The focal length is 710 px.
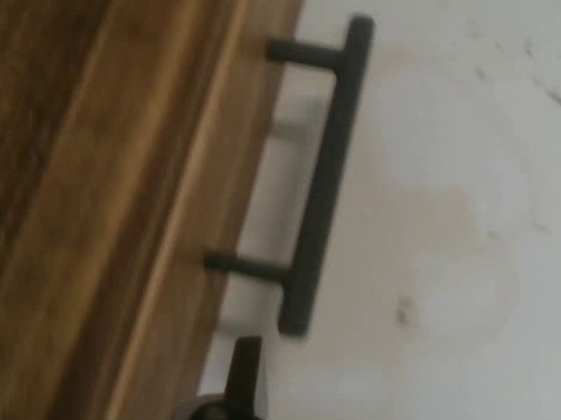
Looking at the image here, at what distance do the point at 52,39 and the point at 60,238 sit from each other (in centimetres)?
8.9

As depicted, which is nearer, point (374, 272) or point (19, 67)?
point (19, 67)

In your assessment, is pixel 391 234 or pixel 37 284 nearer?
pixel 37 284

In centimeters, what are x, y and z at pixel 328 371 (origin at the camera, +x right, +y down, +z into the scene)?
(2.5, 8.6, 37.6)

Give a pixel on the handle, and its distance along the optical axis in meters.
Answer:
(322,178), 0.356 meters

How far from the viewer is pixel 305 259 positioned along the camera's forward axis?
0.33 m

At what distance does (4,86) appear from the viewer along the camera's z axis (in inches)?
11.64

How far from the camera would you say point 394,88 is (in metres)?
0.45

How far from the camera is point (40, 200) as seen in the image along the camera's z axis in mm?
279

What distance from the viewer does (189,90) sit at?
0.30m

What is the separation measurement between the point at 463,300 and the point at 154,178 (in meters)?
0.19

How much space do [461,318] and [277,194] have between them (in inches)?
5.00

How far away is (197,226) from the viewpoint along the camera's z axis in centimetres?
31.4

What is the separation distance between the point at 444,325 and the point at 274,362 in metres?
0.09

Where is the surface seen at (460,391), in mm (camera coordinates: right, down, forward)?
(93, 94, 367)

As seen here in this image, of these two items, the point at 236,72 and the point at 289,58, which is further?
the point at 289,58

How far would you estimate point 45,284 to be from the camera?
0.27m

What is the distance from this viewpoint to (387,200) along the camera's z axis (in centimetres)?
41.6
